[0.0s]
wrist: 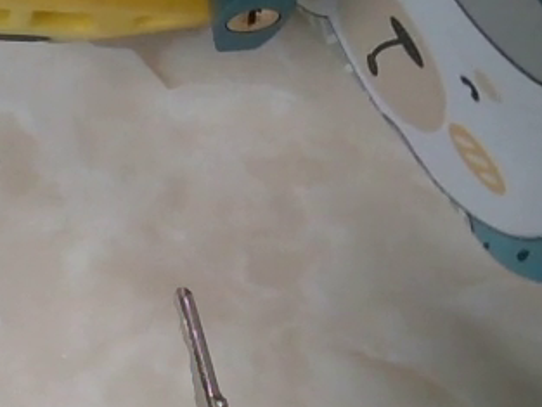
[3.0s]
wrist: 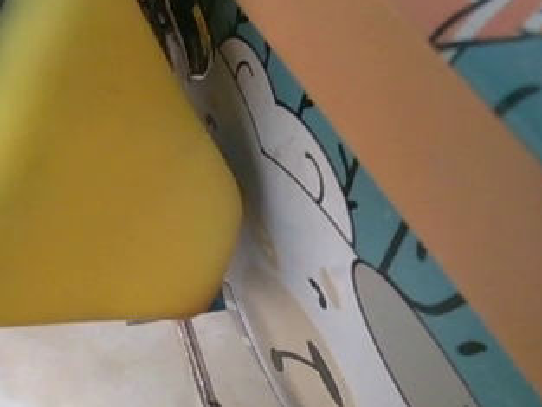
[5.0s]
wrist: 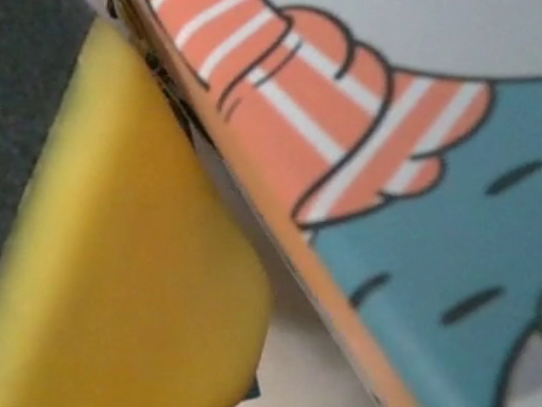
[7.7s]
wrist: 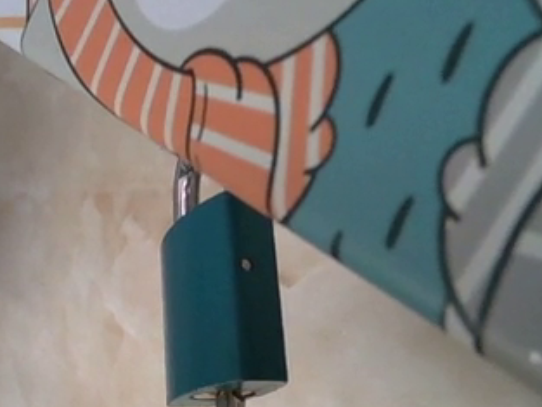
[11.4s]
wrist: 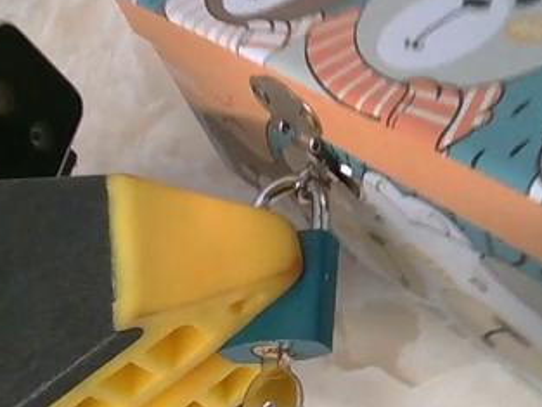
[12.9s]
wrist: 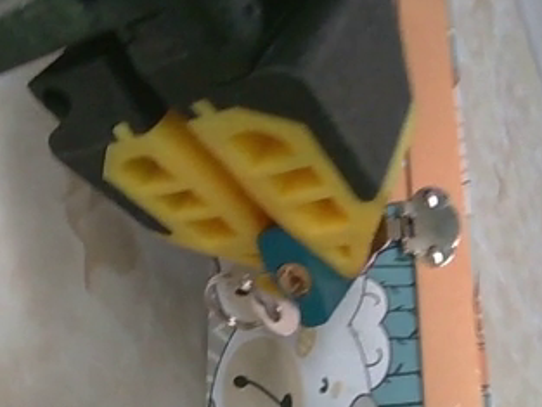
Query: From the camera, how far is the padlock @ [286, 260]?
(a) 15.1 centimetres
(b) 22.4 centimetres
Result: a
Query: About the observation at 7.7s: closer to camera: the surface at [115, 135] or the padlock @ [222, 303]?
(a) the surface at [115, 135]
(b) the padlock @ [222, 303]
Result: b
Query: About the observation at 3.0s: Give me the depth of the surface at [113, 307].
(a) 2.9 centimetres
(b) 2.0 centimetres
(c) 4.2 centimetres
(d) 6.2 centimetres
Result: d
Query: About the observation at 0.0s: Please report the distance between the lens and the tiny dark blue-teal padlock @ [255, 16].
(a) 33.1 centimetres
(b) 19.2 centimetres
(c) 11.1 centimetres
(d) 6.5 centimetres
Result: c
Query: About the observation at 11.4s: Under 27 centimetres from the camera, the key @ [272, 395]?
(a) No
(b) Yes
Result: b
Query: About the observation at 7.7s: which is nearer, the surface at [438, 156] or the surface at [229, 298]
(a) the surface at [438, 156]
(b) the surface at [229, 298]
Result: a
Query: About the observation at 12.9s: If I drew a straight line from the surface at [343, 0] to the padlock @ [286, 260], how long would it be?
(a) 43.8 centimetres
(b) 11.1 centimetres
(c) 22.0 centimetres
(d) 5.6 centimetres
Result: d
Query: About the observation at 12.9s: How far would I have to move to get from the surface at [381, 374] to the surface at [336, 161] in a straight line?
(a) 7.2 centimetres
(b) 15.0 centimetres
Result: a
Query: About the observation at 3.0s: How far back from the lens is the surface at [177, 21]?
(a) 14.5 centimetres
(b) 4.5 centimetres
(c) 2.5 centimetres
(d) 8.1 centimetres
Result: d
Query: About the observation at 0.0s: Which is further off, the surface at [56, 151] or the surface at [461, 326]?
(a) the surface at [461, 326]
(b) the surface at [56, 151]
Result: b
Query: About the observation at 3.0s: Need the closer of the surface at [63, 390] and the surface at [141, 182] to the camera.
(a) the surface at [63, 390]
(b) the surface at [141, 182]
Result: b
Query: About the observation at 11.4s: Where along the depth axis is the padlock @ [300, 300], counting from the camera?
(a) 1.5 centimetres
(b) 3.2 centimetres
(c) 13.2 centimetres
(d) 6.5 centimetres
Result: c
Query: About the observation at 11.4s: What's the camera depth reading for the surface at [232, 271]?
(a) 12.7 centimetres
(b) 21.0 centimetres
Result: a
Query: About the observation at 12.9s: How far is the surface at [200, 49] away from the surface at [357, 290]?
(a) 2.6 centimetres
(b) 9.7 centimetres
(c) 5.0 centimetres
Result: b
